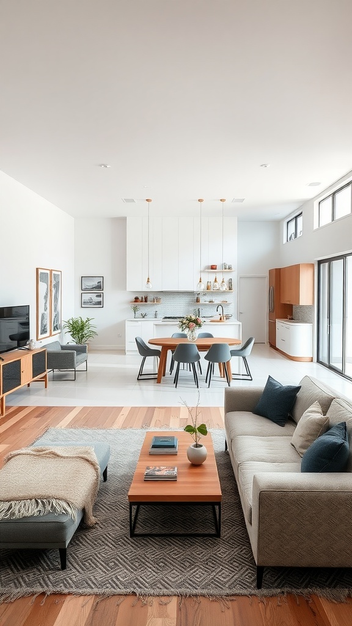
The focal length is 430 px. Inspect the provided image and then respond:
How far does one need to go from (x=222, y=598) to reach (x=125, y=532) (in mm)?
785

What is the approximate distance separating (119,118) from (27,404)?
3780 millimetres

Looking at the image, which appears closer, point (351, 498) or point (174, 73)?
point (351, 498)

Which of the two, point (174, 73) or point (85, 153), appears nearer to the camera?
point (174, 73)

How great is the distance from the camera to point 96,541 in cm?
259

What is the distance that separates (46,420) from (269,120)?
165 inches

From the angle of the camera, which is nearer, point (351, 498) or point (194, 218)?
point (351, 498)

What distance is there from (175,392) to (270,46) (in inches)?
178

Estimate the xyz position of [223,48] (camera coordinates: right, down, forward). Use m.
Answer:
(0.36, -1.99, 3.21)

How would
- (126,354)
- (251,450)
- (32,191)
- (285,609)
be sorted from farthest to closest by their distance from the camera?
(126,354), (32,191), (251,450), (285,609)

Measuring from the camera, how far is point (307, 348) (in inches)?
353

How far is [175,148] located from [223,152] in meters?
0.65

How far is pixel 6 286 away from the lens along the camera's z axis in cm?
641

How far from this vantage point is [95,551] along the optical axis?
2492 mm

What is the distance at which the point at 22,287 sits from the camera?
7070 mm

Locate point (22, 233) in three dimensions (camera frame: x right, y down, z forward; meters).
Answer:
(-2.53, -1.31, 7.05)

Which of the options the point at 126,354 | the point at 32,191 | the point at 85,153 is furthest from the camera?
the point at 126,354

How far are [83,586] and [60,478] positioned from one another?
0.63 m

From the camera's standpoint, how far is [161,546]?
2535mm

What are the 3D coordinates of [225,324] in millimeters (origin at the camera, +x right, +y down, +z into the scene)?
(961, 218, 8250)

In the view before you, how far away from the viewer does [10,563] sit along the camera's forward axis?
2.37 m

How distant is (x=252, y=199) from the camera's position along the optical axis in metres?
8.49

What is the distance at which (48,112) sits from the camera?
435 cm
